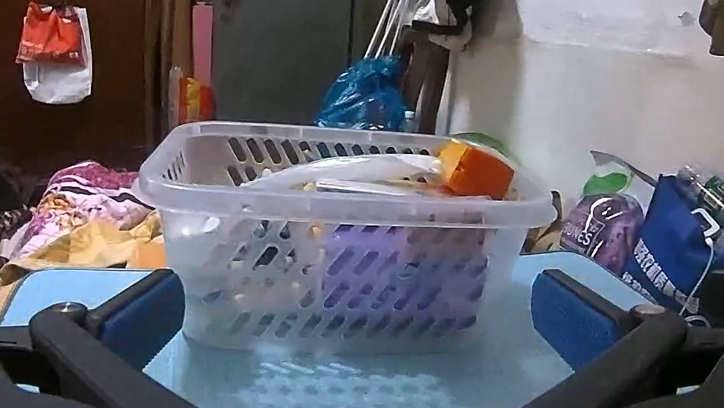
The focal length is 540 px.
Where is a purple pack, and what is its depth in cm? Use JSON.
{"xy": [392, 252], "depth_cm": 35.2}
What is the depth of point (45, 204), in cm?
115.0
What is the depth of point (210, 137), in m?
0.47
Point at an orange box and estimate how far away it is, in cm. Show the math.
Position in the image: (477, 173)
Edges: (440, 160), (508, 188)
Size in the image = sqrt((508 - 440)^2 + (188 - 160)^2) = 74 px
Real size ≈ 6.0 cm
Distance from the camera = focal length * real size / size in the image = 540 * 6.0 / 74 = 43.8 cm
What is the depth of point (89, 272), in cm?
44.5
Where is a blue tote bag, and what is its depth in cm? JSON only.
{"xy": [690, 245], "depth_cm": 73.0}
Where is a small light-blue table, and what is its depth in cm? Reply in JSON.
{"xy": [358, 385], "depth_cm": 34.5}
